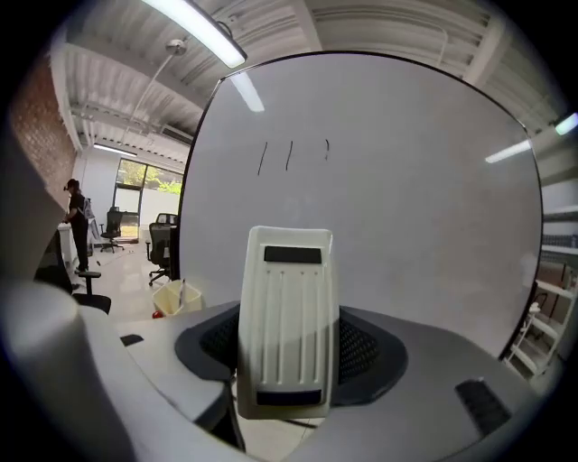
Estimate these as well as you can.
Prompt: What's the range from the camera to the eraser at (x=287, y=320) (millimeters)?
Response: 77 millimetres

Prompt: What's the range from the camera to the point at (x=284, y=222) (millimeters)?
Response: 245 millimetres

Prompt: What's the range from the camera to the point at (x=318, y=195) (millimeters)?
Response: 225 millimetres

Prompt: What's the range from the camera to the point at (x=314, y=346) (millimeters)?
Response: 71 millimetres

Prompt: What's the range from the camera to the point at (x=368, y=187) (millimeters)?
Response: 199 millimetres

